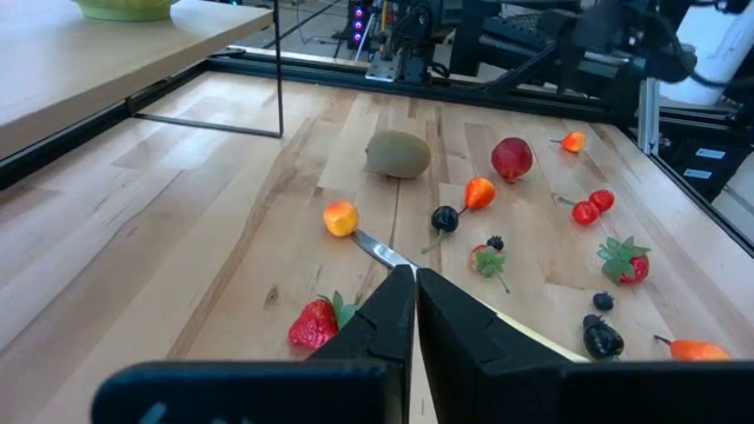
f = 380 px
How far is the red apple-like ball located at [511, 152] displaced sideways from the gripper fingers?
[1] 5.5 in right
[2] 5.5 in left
[1] 5.5 in right
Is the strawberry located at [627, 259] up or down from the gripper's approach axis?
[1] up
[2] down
[2] down
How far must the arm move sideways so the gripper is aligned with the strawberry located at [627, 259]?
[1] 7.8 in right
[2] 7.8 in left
[1] 7.8 in right
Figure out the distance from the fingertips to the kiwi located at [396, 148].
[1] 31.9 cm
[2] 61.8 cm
[1] 31.9 cm
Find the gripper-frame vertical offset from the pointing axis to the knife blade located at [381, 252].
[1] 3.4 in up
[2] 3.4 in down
[2] 3.4 in down
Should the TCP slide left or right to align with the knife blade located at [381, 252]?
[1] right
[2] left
[2] left
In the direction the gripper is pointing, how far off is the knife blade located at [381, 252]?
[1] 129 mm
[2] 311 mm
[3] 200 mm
[3] 200 mm
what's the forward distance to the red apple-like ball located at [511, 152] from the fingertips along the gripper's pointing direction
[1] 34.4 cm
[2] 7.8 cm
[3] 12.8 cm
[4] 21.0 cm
[1] 34.4 cm
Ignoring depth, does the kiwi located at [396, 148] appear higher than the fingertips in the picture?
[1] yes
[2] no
[1] yes
